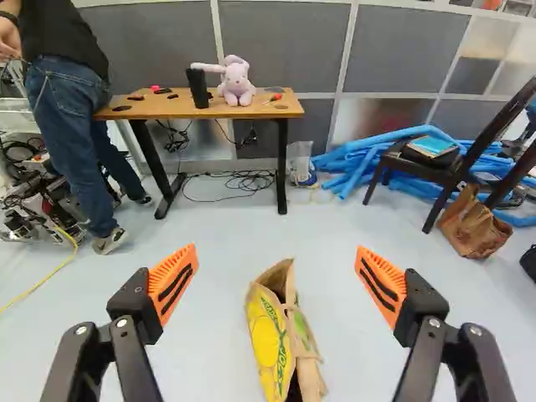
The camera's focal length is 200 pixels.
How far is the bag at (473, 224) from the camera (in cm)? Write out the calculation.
Real size ≈ 28.6 cm
Opposite edges: (451, 243), (489, 211)
Size in the image = √((489 - 451)² + (243 - 211)²) = 50 px
Depth = focal length × real size / size in the image = 200 × 28.6 / 50 = 114.4 cm
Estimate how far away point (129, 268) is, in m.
1.125
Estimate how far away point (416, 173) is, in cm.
117.8
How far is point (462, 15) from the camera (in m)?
1.140
